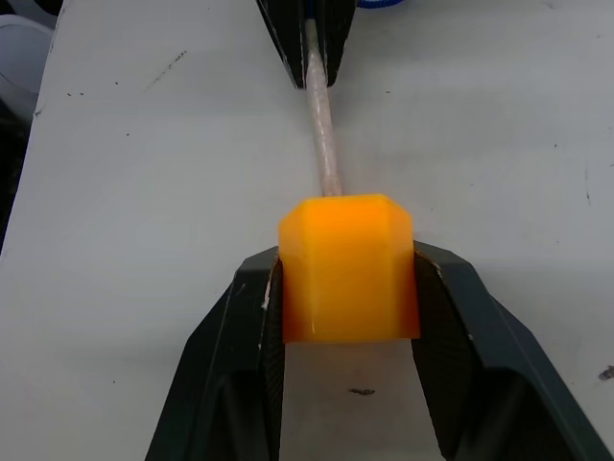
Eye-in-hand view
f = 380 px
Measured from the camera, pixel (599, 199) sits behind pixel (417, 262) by 2.1 centimetres.
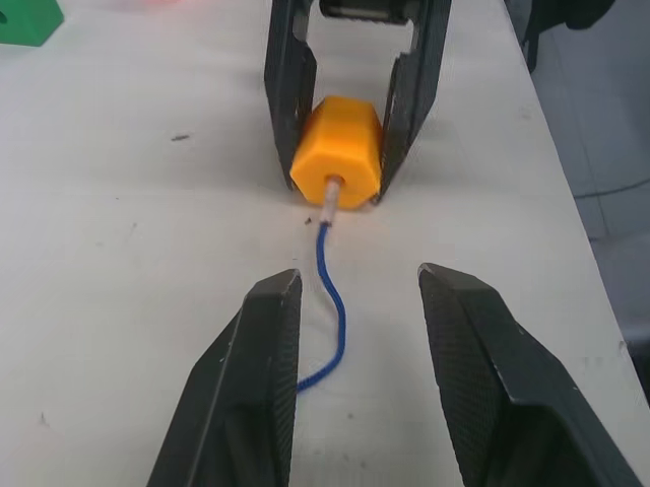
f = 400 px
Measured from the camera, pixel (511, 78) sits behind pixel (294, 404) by 12.2 centimetres.
